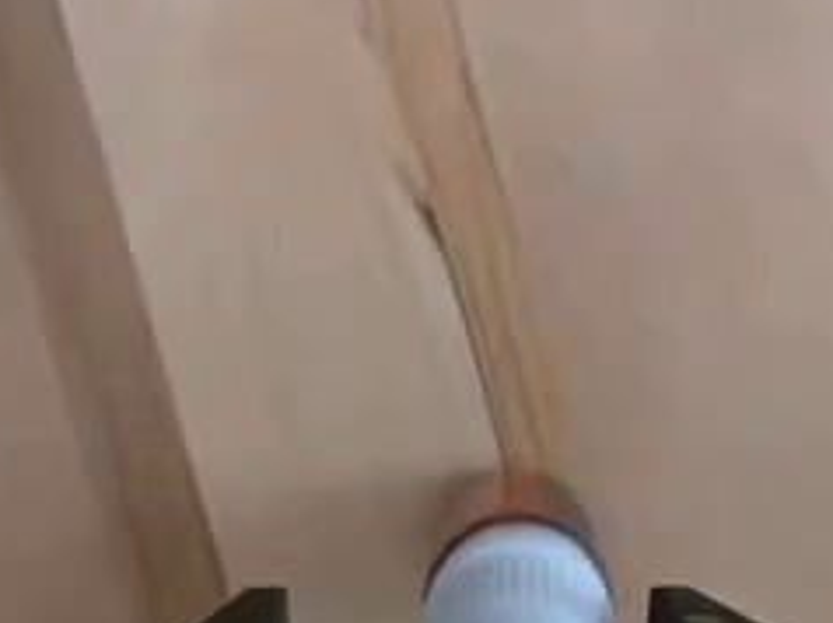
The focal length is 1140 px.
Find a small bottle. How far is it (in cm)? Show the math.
Position in the image: (519, 586)
Opposite edges: (425, 612), (610, 612)
Span in pixels = 610 - 425 = 185 px
Physical span ≈ 1.6 cm
Distance from the camera = focal length × physical span / span in pixels = 1140 × 1.6 / 185 = 9.9 cm
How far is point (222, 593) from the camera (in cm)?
13.4
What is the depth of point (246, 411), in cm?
13.1
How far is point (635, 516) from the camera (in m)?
0.13
